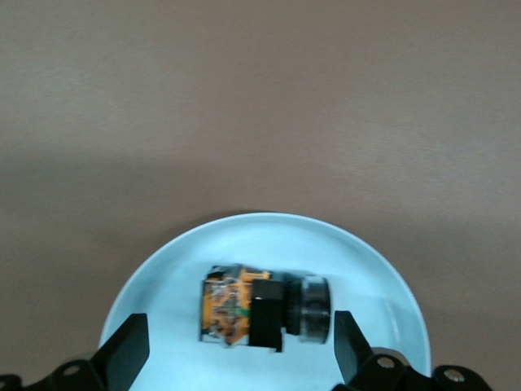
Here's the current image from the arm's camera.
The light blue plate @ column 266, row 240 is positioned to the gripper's right.
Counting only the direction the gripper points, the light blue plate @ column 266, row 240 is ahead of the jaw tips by 2.4 centimeters.
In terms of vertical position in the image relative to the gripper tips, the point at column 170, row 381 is further down.
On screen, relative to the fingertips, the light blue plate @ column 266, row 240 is higher.
